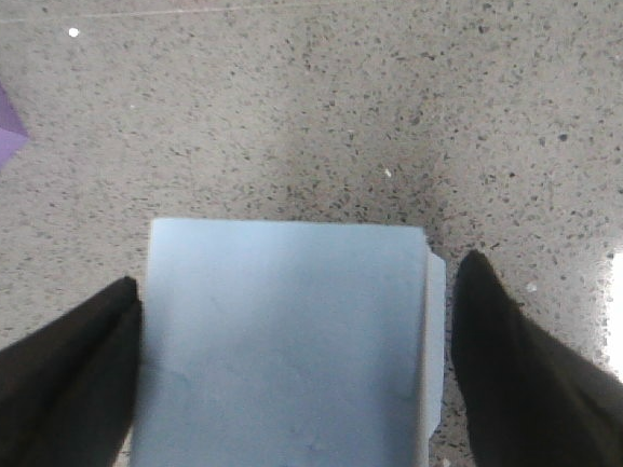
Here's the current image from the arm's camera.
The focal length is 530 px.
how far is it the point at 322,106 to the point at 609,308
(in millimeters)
approx. 140 millimetres
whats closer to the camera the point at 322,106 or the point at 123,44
the point at 322,106
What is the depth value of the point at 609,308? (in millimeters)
approx. 191 millimetres
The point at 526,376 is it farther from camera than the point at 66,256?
nope
